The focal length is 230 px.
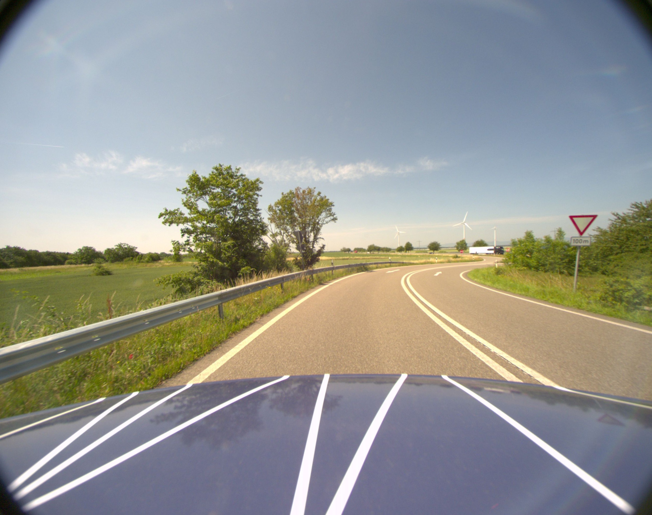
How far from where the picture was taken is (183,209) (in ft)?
39.4

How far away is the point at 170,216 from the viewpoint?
33.0ft

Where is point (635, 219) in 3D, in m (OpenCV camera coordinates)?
(34.43, -4.53, 25.60)

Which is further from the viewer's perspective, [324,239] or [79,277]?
[79,277]

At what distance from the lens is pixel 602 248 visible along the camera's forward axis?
2564 cm

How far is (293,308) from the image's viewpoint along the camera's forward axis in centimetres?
728

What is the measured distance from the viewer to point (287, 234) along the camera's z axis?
21.3 meters

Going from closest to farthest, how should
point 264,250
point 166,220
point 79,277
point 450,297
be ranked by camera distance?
point 450,297 < point 166,220 < point 264,250 < point 79,277

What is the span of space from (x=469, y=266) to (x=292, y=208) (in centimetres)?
2672

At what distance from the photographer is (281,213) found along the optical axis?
21.8 m

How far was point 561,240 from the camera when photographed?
24.3 meters

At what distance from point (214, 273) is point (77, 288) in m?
38.7

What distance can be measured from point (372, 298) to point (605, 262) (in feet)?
111

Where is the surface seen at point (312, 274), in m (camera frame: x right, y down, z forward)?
(-0.86, 0.82, 12.88)

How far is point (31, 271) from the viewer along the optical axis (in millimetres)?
69422

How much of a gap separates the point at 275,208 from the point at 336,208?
238 inches

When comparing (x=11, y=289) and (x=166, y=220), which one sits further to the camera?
(x=11, y=289)

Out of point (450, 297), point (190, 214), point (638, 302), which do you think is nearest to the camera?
point (638, 302)

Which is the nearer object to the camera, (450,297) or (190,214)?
(450,297)

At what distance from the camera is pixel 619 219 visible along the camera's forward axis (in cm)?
2617

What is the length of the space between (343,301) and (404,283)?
6925mm

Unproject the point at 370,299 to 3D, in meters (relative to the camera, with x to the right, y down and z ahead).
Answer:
(1.66, 1.53, 8.83)

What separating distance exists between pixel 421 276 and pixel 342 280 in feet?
24.5
